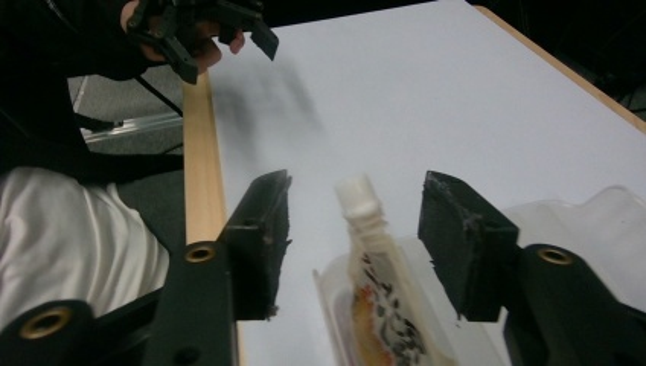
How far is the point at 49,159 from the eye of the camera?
39.9cm

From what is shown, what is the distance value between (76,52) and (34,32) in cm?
4.2

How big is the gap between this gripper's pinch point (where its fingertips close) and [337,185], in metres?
0.254

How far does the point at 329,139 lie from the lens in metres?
0.413

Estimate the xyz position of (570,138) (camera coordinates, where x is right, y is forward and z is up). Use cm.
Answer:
(30.0, 39.8, 5.4)

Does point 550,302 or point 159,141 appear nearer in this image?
point 550,302

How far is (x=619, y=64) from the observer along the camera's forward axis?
135.3 cm

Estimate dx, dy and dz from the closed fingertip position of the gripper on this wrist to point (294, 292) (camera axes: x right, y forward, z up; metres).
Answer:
(-0.033, 0.180, -0.090)

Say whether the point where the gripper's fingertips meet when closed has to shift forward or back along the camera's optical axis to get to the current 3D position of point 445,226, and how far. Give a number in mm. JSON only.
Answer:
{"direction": "back", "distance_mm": 26}

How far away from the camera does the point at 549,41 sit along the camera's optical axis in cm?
150.6

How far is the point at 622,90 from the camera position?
1395mm

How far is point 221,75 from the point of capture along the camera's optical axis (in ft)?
1.676

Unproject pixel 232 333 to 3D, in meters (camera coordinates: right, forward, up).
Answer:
(-0.014, 0.050, -0.023)

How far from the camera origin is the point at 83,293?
1.024 feet

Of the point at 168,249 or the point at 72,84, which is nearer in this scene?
the point at 168,249

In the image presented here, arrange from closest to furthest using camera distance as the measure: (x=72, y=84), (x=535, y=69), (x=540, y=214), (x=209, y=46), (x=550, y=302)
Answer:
1. (x=550, y=302)
2. (x=540, y=214)
3. (x=209, y=46)
4. (x=535, y=69)
5. (x=72, y=84)

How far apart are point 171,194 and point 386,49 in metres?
0.397

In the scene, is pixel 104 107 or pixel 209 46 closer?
pixel 209 46

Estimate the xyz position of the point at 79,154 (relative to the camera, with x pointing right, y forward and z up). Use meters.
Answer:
(-0.313, 0.425, 0.036)

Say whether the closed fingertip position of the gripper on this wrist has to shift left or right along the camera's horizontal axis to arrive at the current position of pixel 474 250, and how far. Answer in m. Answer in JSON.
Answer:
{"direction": "right", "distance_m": 0.025}

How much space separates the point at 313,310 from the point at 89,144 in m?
1.487

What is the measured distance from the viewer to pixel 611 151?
1.251 ft

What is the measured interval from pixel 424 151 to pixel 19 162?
1.546 feet

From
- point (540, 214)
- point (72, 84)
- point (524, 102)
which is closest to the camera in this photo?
point (540, 214)

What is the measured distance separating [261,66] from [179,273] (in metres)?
0.507

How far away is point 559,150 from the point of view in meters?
0.387

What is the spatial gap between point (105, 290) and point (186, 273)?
344mm
